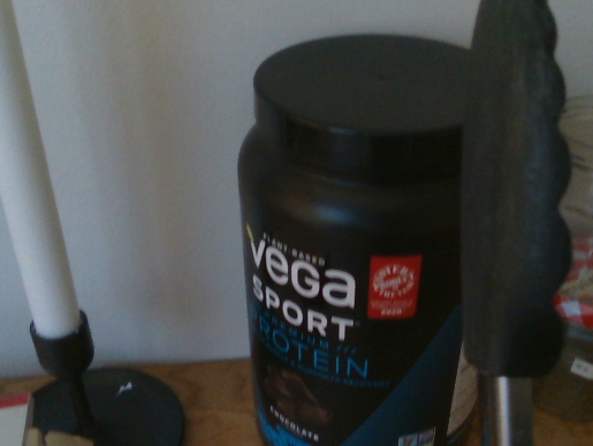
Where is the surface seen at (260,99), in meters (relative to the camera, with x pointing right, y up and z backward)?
(-0.014, 0.049, -0.275)

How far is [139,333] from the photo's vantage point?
0.459 metres

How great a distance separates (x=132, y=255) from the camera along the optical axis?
0.421 meters

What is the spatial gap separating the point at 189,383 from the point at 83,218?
0.417 feet

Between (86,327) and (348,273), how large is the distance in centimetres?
15.5

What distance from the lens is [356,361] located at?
0.307 meters

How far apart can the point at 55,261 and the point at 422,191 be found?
0.172m

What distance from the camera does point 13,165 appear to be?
0.941ft

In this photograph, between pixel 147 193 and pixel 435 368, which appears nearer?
pixel 435 368

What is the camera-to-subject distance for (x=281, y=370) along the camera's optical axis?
33.8 cm

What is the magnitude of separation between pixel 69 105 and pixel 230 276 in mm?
141

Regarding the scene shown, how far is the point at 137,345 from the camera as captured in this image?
0.465 meters

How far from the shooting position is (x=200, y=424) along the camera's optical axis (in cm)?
42.3

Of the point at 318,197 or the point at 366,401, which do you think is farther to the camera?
the point at 366,401

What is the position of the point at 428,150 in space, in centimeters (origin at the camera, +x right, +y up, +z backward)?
(4.9, 2.7, -25.4)

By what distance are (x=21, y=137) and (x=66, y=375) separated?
14.1cm

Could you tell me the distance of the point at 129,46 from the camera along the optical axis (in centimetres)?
34.5

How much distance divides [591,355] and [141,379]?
0.881 feet

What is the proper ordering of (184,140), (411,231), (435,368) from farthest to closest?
(184,140) → (435,368) → (411,231)

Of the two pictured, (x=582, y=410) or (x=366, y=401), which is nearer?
(x=366, y=401)

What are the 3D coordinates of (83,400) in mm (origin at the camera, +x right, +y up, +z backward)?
(-116, -97, -389)

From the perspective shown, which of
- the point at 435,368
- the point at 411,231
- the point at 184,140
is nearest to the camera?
the point at 411,231

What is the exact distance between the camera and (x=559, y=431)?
16.46 inches
